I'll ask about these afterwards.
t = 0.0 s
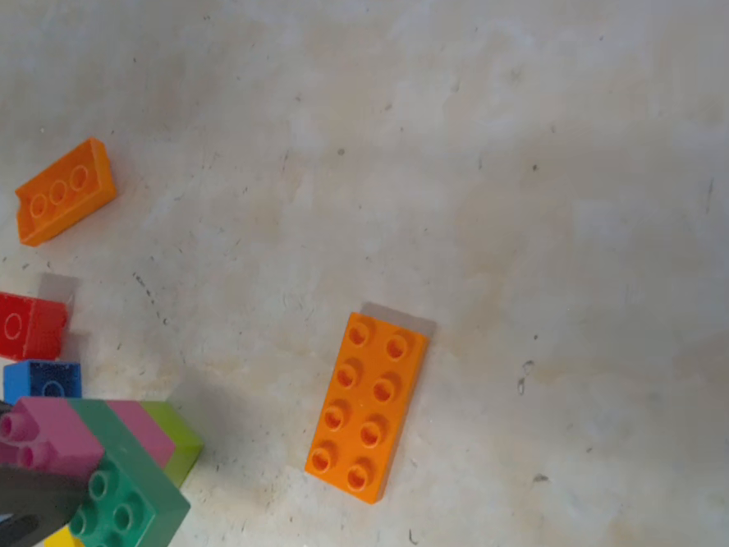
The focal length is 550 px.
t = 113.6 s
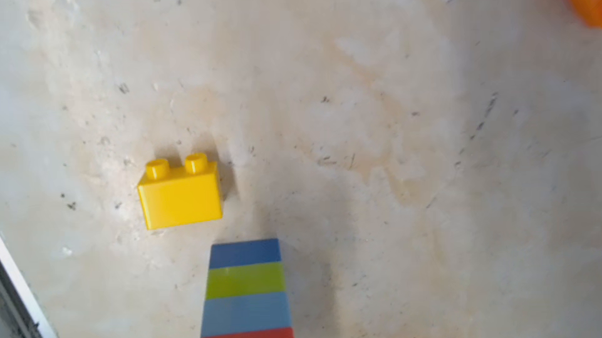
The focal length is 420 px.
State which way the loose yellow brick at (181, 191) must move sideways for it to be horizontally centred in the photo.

right

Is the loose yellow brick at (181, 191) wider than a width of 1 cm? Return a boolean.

true

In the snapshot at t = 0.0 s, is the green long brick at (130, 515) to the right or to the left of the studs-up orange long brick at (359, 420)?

left

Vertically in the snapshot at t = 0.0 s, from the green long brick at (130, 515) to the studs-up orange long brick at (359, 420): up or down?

up

